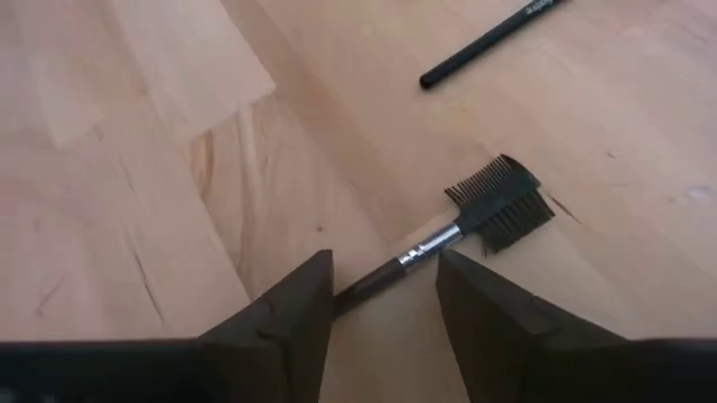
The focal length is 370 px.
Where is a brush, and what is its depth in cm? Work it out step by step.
Position in the image: (504, 207)
Edge pixels: (335, 308), (537, 180)
Size in pixels = sqrt((537 - 335)**2 + (308 - 180)**2) = 239 px
Real size ~ 6.4 cm
Distance = focal length * real size / size in pixels = 370 * 6.4 / 239 = 9.9 cm
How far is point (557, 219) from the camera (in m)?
0.096
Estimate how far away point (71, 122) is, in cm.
12.9
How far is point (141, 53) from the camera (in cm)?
13.6
